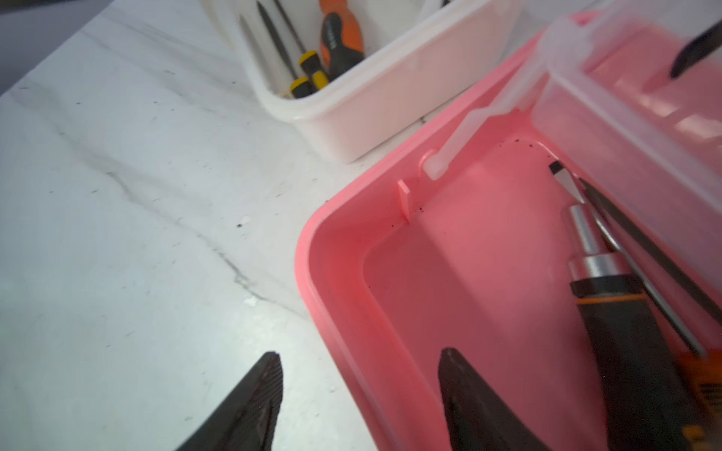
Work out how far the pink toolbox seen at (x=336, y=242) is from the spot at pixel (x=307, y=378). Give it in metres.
0.084 m
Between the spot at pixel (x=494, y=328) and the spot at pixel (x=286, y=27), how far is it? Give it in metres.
0.272 m
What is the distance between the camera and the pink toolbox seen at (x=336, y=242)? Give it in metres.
0.139 m
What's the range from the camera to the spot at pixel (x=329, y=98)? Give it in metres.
0.125 m
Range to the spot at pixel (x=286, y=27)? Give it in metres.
0.226 m
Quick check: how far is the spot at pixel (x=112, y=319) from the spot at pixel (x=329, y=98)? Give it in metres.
0.232 m
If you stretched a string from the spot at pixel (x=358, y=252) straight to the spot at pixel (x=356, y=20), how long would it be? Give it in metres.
0.171 m
